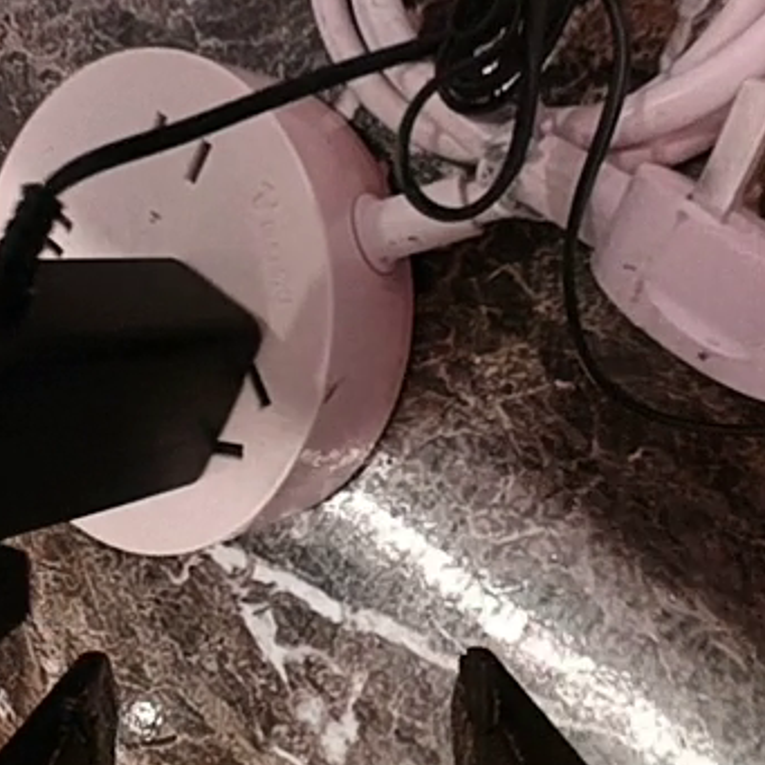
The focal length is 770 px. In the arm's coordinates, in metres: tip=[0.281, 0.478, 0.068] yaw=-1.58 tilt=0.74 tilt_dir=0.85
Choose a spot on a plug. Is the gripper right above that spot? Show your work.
Plug: at (739, 297)
Going straight down, the gripper lands at: (449, 572)
Offset right in the picture ≈ 0.053 m
Offset up in the picture ≈ 0.051 m
Picture right, in the arm's axes = (cos(yaw), sin(yaw)) = (cos(-1.58), sin(-1.58)) = (-0.009, -1.000)
Picture up, in the arm's axes = (-sin(yaw), cos(yaw)) = (1.000, -0.009)
Move = offset right · picture right + offset up · picture up = 0.053 · (-0.009, -1.000) + 0.051 · (1.000, -0.009) = (0.051, -0.053) m
Target = tip + move = (0.281, 0.478) + (0.051, -0.053) = (0.332, 0.425) m
Length of the move = √(0.051² + (-0.053)²) = 0.074 m
Lined up (within 0.02 m)? 0.074 ≥ 0.02, so no
